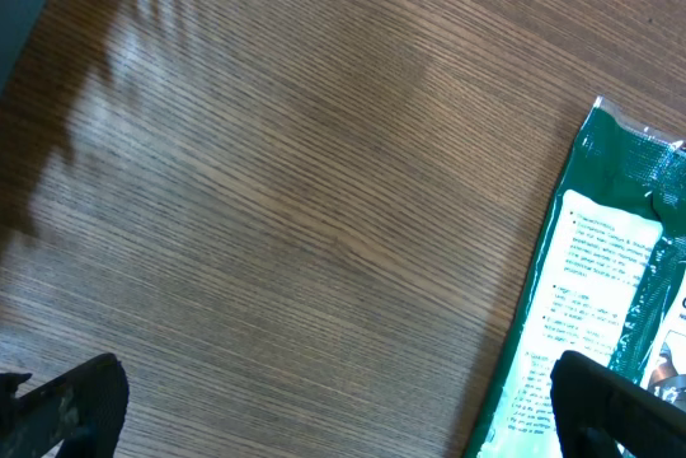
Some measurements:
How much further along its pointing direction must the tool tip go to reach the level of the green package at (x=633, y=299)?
That'd be 0.096 metres.

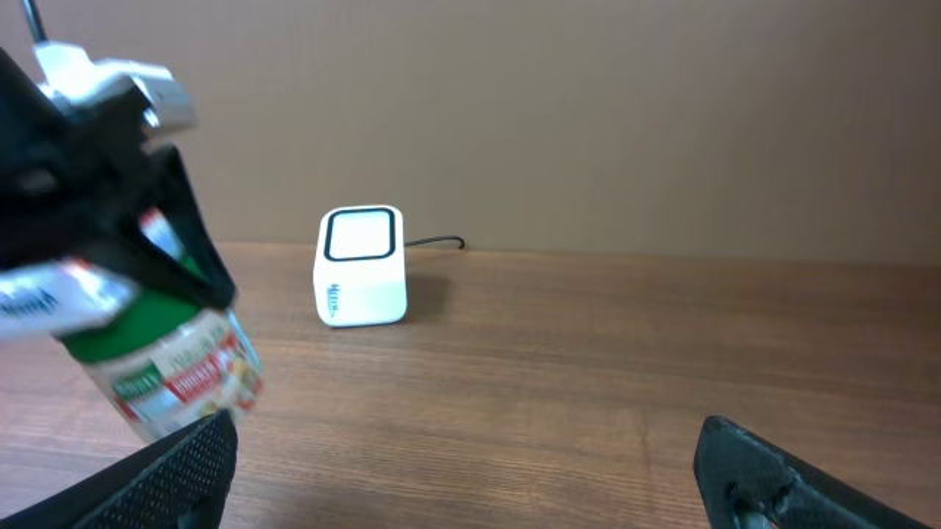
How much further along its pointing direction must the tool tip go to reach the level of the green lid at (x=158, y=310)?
That'd be 0.103 metres.

